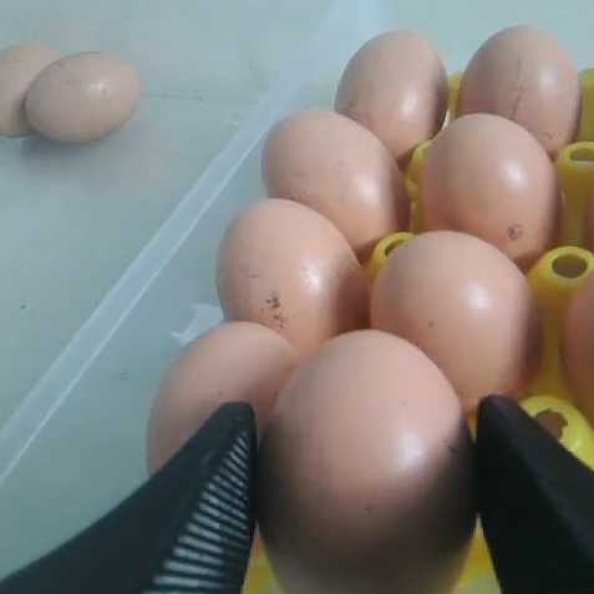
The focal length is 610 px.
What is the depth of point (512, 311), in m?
0.150
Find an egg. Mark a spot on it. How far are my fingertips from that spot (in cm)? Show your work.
Where the fingertips would meet: at (364, 447), depth ~ 12.0 cm
Egg: at (365, 488), depth ~ 9.7 cm
Ahead = object depth - fingertip depth = 9.7 - 12.0 = -2.3 cm
Right of the fingertips ~ 0.0 cm
Down from the fingertips ~ 0.0 cm
Straight-line distance = sqrt(ahead**2 + right**2 + down**2) = sqrt((-2.3)**2 + 0.0**2 + 0.0**2) = 2.3 cm
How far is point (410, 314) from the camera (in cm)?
14.8
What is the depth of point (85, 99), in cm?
30.2
